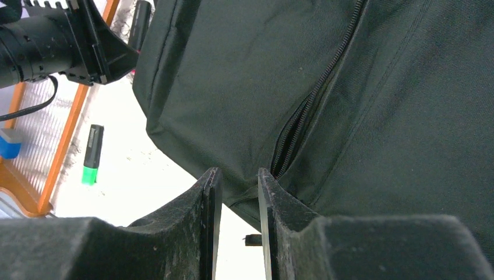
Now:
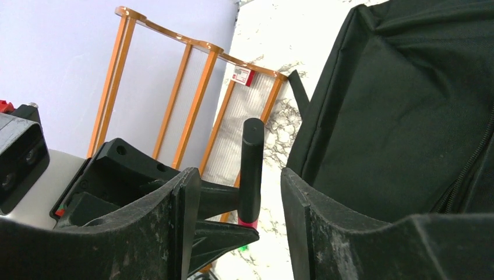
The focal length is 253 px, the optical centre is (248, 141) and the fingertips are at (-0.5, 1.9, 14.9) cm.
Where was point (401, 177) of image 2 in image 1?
[261, 92]
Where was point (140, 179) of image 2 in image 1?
out of view
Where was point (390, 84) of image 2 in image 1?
out of view
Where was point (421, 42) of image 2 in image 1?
out of view
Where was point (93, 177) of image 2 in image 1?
out of view
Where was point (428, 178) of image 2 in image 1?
[286, 92]
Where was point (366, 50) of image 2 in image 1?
out of view
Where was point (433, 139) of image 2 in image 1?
[295, 50]
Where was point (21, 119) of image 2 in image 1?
out of view
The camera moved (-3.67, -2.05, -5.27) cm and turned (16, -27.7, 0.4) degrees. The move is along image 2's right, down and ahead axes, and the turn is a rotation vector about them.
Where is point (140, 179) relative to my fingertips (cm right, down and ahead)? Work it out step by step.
Same point in image 1: out of view, so can't triangulate
Depth ≈ 19.0 cm
Right of the camera = (x - centre x) * depth / focal length = (140 - 248) * 19.0 / 253 = -8.1 cm
Down from the camera = (y - centre y) * depth / focal length = (179 - 141) * 19.0 / 253 = 2.9 cm
Offset = (right, down, depth) - fingertips = (-8.1, 2.9, 19.0) - (-0.5, 1.9, 14.9) = (-7.6, 1.0, 4.1) cm
Is that point where the fingertips would close? no
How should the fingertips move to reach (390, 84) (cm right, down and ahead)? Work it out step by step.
Same point in image 1: out of view, so can't triangulate
Depth ≈ 27.7 cm
Right of the camera ≈ 15.7 cm
Down from the camera ≈ -6.3 cm
Offset = (right, down, depth) - fingertips = (15.7, -6.3, 27.7) - (-0.5, 1.9, 14.9) = (16.2, -8.2, 12.8) cm
Is that point where the fingertips would close? no
